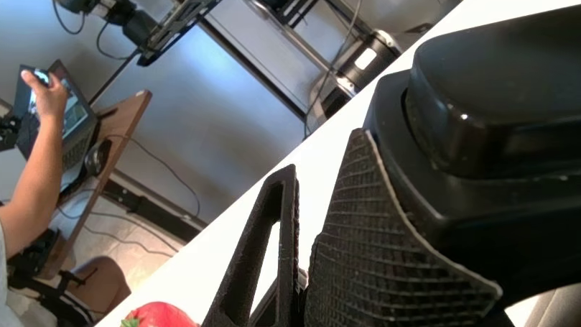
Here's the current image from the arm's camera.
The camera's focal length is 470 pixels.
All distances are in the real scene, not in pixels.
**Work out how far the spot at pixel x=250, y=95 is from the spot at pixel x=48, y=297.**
Around 0.9 m.

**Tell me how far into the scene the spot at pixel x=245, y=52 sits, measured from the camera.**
Around 1.6 m.

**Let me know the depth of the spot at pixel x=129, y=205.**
Around 1.4 m.

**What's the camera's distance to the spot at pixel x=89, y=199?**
Around 1.1 m.

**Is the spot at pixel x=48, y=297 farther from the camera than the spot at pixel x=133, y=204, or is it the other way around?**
The spot at pixel x=133, y=204.

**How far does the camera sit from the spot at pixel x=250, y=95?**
Around 1.7 m.

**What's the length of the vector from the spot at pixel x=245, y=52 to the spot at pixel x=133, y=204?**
Around 0.6 m.

